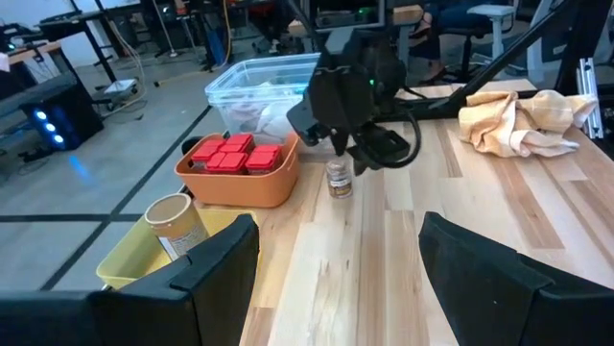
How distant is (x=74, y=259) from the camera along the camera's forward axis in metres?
1.791

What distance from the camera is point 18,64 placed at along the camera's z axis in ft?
10.147

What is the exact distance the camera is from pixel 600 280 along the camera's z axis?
1.156 ft

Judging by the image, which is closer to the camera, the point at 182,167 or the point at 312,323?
the point at 312,323

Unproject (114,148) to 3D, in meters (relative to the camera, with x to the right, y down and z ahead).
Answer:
(-1.898, -0.271, 2.996)

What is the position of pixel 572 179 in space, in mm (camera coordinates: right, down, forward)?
(416, 4, 487)

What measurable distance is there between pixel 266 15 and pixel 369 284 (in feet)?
15.037

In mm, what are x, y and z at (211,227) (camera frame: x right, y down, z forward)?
(-152, 78, 480)

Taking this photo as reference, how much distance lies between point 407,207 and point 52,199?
288.7 cm

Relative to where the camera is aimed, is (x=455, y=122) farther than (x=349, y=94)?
Yes

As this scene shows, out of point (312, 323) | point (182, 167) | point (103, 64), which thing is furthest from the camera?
point (103, 64)

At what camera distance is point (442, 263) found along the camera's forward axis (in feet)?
0.294

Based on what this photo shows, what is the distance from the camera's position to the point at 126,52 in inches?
194.60

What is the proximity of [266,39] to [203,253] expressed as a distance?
491.5 centimetres

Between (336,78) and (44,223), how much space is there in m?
2.680

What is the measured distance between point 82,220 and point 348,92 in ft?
8.038

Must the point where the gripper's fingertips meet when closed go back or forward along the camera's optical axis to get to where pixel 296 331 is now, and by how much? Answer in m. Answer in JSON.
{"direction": "forward", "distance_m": 0.252}

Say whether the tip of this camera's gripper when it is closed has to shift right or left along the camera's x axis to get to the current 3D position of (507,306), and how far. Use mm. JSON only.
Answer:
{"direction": "right", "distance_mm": 31}

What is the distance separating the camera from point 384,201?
0.516 meters

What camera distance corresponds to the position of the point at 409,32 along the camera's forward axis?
204.5 cm

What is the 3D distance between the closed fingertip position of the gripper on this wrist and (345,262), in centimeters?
33.7

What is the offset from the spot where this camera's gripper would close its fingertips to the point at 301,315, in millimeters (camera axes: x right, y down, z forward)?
(-20, 150, 266)

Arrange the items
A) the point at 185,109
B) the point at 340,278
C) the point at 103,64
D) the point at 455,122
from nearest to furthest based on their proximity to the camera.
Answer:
the point at 340,278
the point at 455,122
the point at 185,109
the point at 103,64

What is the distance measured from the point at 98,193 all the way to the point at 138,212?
56.5 cm

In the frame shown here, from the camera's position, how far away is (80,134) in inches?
125.96

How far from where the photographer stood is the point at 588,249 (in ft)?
1.266
